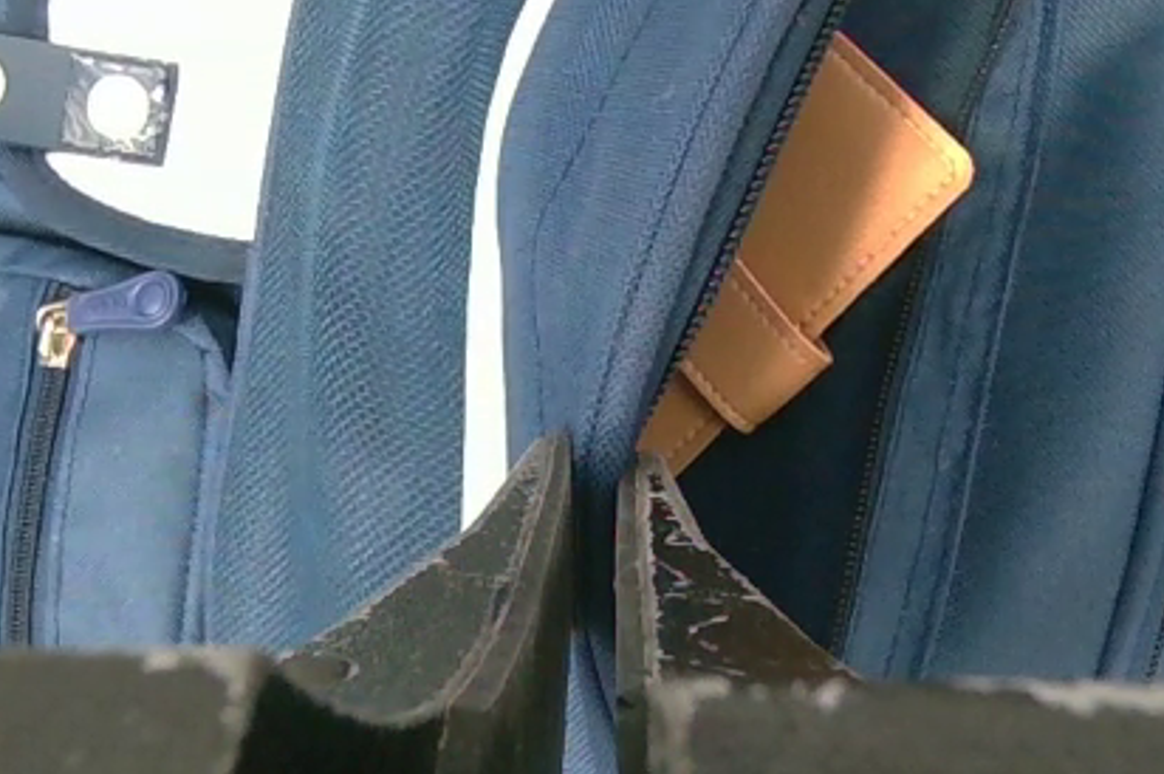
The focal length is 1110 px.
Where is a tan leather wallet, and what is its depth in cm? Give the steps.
Pixel: (837, 230)
Edge pixels: (746, 434), (907, 98)
Apparent size = √((907 - 746)² + (434 - 98)²) = 373 px
True size ≈ 6.7 cm
Distance = focal length · true size / apparent size = 1110 · 6.7 / 373 = 19.9 cm
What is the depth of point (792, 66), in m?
0.145
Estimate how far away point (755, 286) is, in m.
0.200
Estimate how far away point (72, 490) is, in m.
0.258
